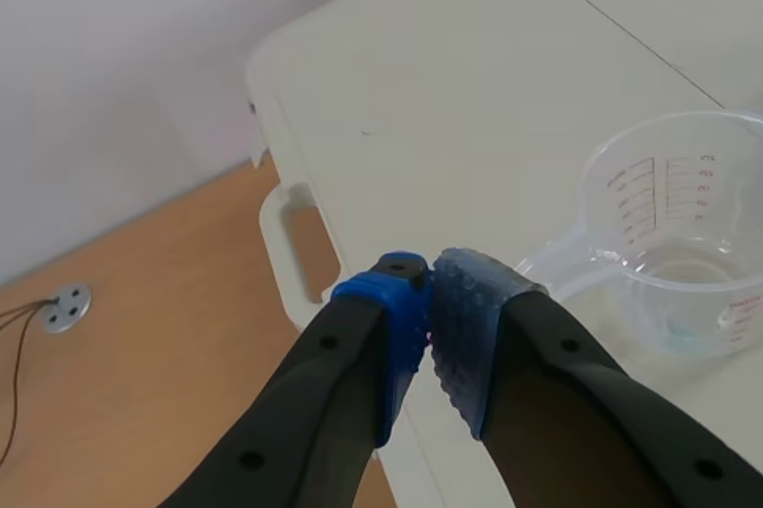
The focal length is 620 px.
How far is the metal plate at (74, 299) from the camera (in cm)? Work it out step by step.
Real size ≈ 7.1 cm
Opposite edges: (44, 329), (87, 287)
Apparent size = √((87 − 44)² + (329 − 287)²) = 60 px
Distance = focal length × real size ÷ apparent size = 620 × 7.1 ÷ 60 = 73.4 cm
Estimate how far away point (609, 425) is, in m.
0.071
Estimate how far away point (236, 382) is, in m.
0.626
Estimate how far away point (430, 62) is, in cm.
48.8
